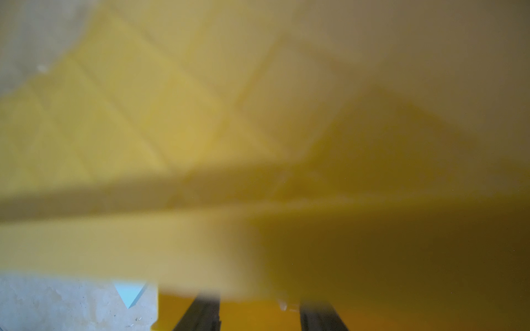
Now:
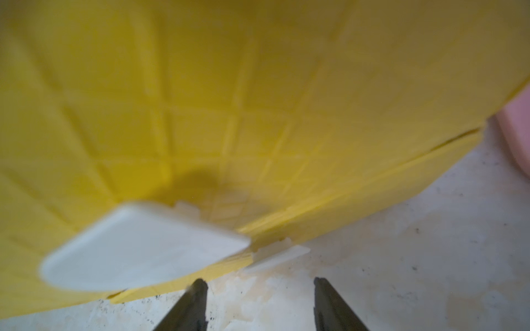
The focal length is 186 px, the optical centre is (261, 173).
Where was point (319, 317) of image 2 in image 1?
on the gripper
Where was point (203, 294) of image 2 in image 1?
on the gripper
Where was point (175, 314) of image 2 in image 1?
on the gripper
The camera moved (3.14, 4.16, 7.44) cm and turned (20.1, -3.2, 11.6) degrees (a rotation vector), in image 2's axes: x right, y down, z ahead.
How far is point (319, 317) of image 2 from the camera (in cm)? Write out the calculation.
Match in image 1: it moves with the camera, so can't triangulate
Depth by eye ≈ 8.5 cm
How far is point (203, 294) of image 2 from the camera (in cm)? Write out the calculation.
Match in image 1: it moves with the camera, so can't triangulate
Depth by eye ≈ 8.7 cm
